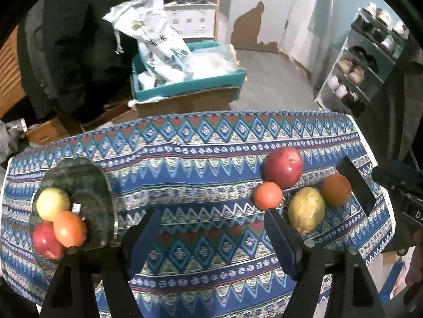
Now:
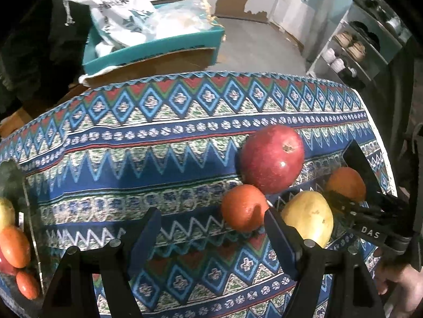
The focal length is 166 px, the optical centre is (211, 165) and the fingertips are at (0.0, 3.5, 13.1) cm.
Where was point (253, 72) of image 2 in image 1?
[270, 111]
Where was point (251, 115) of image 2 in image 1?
[269, 141]
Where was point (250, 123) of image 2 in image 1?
[268, 147]
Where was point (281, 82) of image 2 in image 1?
[289, 117]
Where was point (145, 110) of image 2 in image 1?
[202, 135]
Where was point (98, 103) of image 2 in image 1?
[168, 126]
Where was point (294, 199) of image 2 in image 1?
[297, 194]
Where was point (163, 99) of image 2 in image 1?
[213, 129]
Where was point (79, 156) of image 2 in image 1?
[157, 161]
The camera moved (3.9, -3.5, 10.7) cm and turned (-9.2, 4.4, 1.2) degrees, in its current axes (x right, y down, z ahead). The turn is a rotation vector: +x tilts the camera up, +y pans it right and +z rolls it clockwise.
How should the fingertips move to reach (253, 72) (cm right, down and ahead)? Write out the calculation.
In image 1: (270, 111)
Lens distortion: too large to triangulate
Depth by eye ≈ 21.9 cm
Right of the camera ≈ 6.3 cm
Down from the camera ≈ -14.1 cm
From the fingertips = (right, down, depth) − fingertips = (6.3, -14.1, 21.9) − (0.0, 3.5, 13.1) = (6.3, -17.6, 8.8) cm
Between the fingers? no
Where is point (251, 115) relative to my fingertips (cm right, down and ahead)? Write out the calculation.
In image 1: (269, 141)
Lens distortion: small
Corrected for the turn = (269, 141) rotated by (9.2, -4.4, -1.2) degrees = (256, 113)
Parallax in x = 256 − 251 = 5 px, too small to triangulate
Depth by eye ≈ 21.0 cm
Right of the camera ≈ 5.4 cm
Down from the camera ≈ -6.6 cm
From the fingertips = (right, down, depth) − fingertips = (5.4, -6.6, 21.0) − (0.0, 3.5, 13.1) = (5.4, -10.1, 7.9) cm
Between the fingers? no
